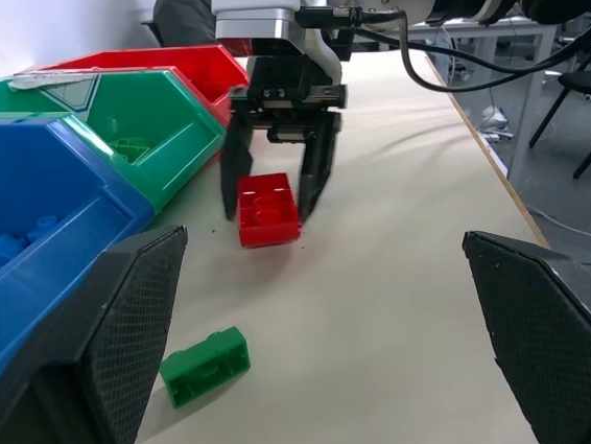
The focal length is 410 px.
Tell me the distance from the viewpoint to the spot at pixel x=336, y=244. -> 9.0 in, roughly.
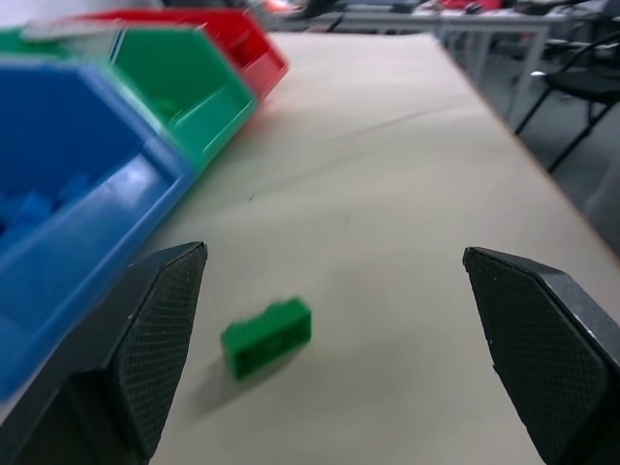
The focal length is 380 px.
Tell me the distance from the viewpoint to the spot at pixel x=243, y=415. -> 4.8 in, roughly.
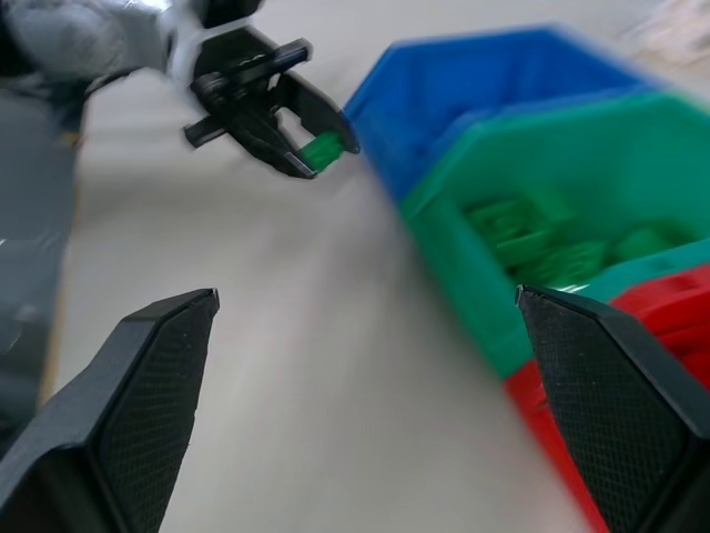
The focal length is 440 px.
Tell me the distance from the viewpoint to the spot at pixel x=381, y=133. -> 12.7 in, roughly.
